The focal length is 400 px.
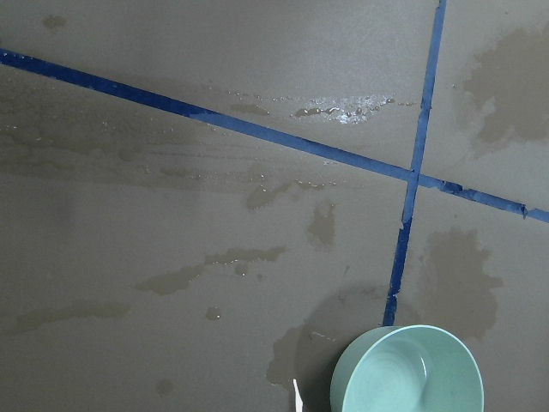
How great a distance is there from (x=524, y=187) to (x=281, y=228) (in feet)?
0.802

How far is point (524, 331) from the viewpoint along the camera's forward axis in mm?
370

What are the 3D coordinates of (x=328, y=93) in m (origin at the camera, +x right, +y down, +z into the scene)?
(0.044, -0.093, 0.323)

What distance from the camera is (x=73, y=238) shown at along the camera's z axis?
266 millimetres

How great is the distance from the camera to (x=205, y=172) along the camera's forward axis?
0.960 feet

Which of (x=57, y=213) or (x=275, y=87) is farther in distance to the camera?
(x=275, y=87)

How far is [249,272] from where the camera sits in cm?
29.9

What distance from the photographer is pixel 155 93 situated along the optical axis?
11.19 inches

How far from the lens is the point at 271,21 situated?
31.2cm

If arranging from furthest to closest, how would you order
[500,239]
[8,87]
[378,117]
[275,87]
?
[500,239] > [378,117] > [275,87] > [8,87]

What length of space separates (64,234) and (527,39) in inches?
17.48

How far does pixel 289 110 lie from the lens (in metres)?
0.313

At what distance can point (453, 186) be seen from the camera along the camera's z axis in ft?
1.162

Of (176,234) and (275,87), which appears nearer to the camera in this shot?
(176,234)

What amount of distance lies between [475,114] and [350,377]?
25.7 cm

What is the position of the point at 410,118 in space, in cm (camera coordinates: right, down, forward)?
(11.7, -7.7, 34.4)

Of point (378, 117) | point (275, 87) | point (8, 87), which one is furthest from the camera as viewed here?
point (378, 117)

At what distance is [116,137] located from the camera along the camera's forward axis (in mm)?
276

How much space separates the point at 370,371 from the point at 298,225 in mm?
130

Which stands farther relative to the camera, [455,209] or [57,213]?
[455,209]

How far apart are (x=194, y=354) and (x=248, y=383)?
0.046m

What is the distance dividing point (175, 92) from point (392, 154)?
18.2 cm

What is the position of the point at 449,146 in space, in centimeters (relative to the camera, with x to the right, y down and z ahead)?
(15.6, -5.5, 35.5)
